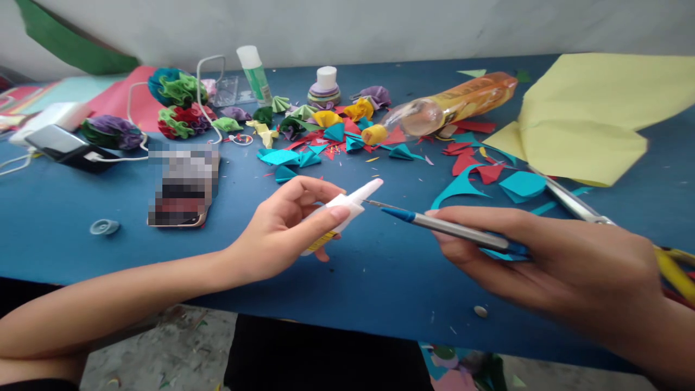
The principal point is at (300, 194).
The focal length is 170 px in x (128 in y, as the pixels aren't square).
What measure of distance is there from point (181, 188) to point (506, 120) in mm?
509

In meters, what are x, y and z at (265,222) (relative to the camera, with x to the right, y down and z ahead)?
(-0.025, 0.027, 0.124)

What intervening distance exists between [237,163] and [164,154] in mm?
111

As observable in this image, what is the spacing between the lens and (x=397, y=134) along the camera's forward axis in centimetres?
26.6

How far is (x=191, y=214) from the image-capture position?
226 mm

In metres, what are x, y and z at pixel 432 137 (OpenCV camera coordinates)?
(0.196, -0.112, 0.255)

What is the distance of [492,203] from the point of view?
0.21 meters

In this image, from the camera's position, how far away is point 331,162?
25.5 cm

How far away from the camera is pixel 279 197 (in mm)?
131

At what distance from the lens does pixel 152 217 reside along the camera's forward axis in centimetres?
22.6

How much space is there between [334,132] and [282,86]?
0.25 m

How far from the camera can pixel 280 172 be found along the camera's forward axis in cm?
24.1

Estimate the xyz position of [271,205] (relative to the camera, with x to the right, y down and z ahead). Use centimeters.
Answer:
(-2.2, 1.2, 12.9)

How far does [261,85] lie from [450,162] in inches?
12.83

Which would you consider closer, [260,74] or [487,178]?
[487,178]

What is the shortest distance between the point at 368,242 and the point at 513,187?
0.20m

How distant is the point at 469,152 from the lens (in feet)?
0.79

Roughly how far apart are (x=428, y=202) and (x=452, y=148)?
0.387 feet

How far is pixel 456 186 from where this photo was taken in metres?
0.21
